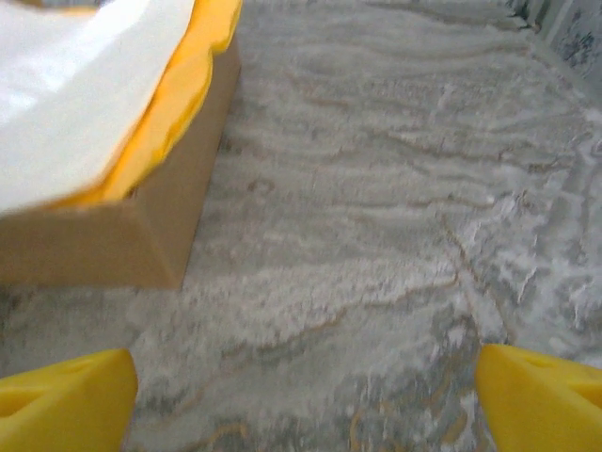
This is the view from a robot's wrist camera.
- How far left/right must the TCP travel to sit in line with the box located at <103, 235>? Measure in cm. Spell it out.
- left seven centimetres
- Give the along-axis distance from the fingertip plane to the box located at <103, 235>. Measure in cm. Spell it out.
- five centimetres
